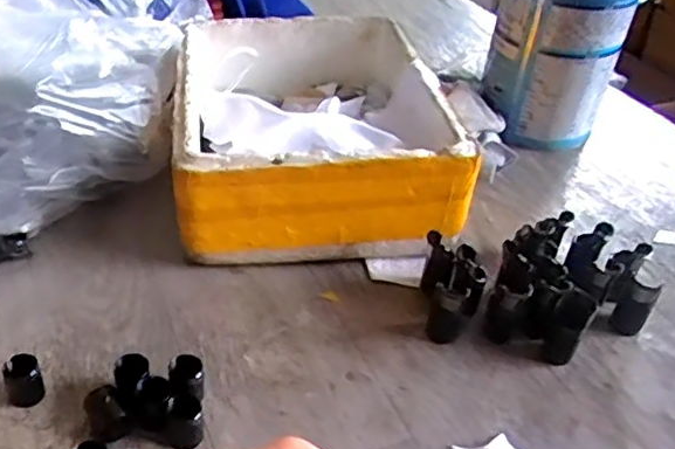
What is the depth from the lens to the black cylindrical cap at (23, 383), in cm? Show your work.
Edge pixels: (23, 353), (23, 407)
True size across the view ≈ 3.5 cm
Apparent size = 407 - 353 = 54 px
Focal length ≈ 670 px
Depth = focal length · true size / apparent size = 670 · 3.5 / 54 = 43.4 cm
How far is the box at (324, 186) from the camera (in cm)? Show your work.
Edge pixels: (171, 150), (481, 152)
True size across the view ≈ 29.2 cm
Apparent size = √((481 - 171)² + (152 - 150)²) = 310 px
Depth = focal length · true size / apparent size = 670 · 29.2 / 310 = 63.1 cm
